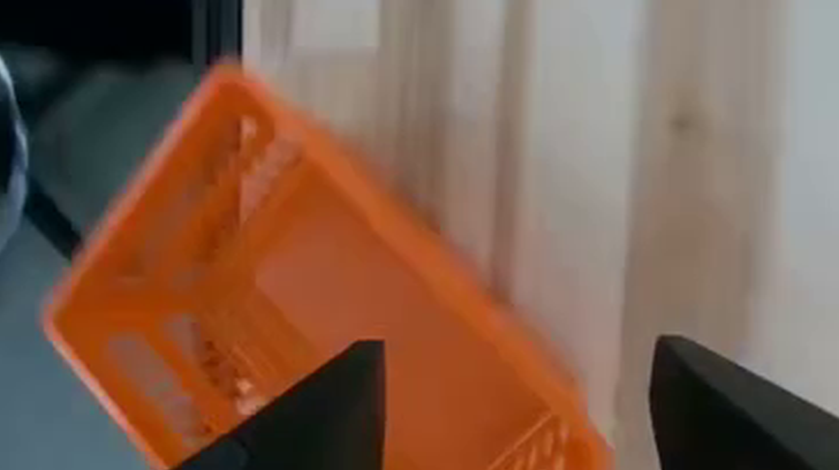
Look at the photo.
To be level with the orange basket at (259,261), the gripper must still advance 7.3 inches.
Relative to the jaws, the side-to-side position of the orange basket at (259,261) is 3.4 inches left.
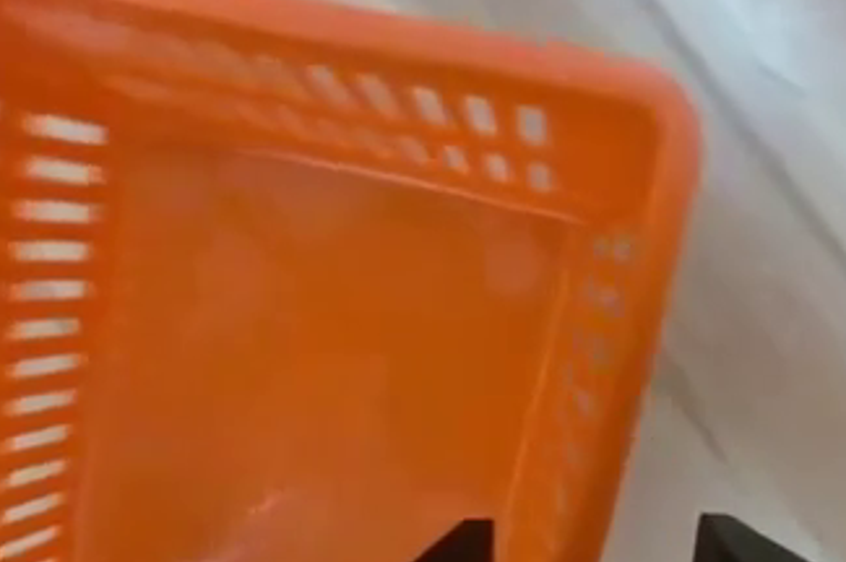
To be level with the orange basket at (230,253), the gripper must still advance 2.8 inches.
Relative to the jaws, the side-to-side position of the orange basket at (230,253) is 2.6 inches left.
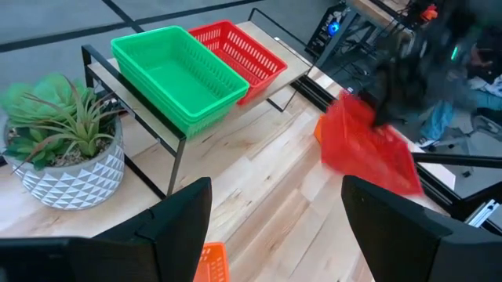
To be level with the top red basket at (259,66), the gripper must still advance 15.8 inches.
Relative to the jaws, the side-to-side position of the orange basket at (213,263) is 2.9 inches left.
